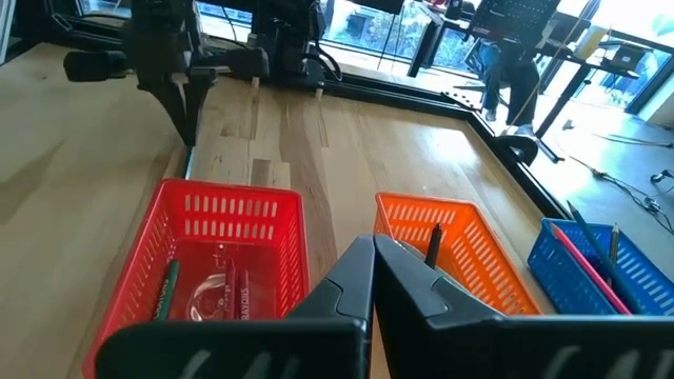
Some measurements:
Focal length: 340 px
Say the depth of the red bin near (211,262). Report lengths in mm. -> 283 mm
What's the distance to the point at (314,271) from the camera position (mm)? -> 307 mm
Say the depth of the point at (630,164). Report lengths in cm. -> 315.5 cm
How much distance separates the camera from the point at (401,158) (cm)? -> 50.2 cm
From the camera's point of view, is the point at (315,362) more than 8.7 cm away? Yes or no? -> no
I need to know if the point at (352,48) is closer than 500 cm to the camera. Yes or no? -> yes
